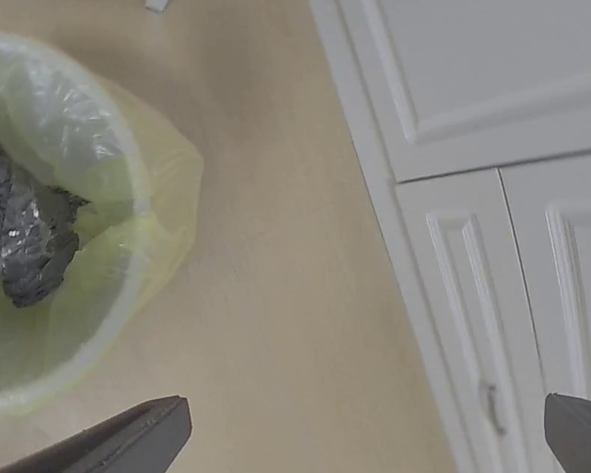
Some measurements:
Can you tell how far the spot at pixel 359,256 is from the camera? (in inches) 24.7
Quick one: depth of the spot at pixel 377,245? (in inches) 25.4
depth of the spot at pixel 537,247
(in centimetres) 39.2
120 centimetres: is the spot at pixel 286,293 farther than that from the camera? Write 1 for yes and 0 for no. 0
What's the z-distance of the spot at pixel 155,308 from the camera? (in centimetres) 47.4
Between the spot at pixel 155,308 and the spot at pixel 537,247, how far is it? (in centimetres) 46.7
